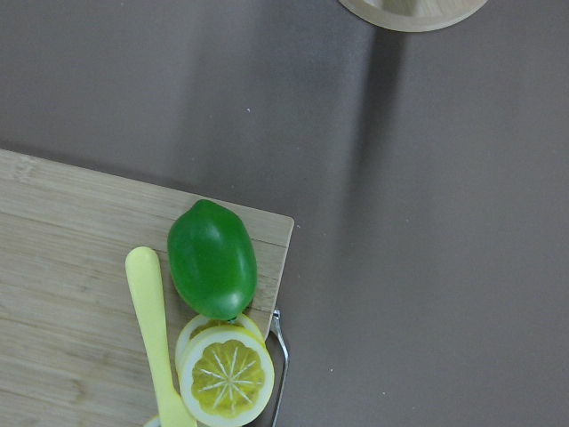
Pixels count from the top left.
- Give an estimate of the distance between point (268, 105) and point (512, 284). Measure in cm. Roughly is fine. Digits only.
= 22
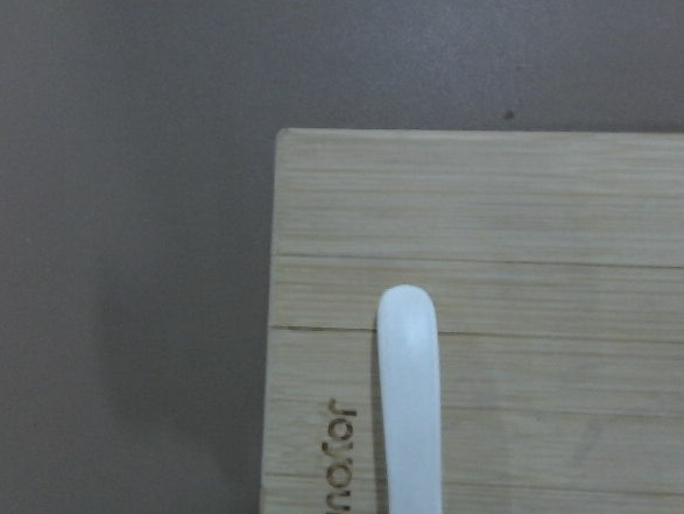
- Give an estimate of the distance between point (113, 479) and point (289, 84). Measure in cm. Roughly is fine. Digits only.
= 15
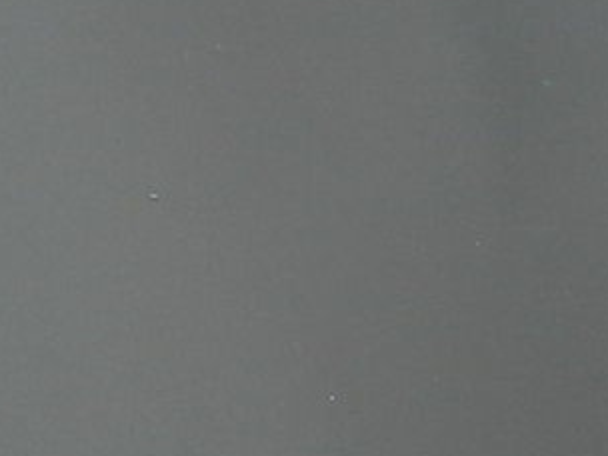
- Give an estimate of the distance between point (367, 425) and point (539, 43). Measure in cm. Roughly is fine. Digits only.
= 15
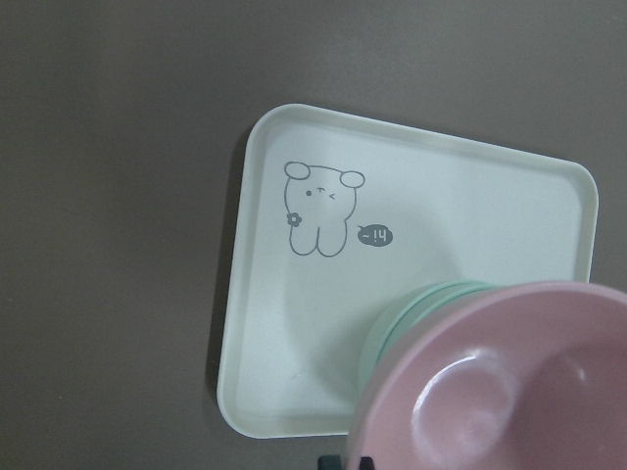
- Give an estimate of the distance between point (66, 245) and point (387, 117). Measure in cm. Roughly is fine. Digits only.
= 23
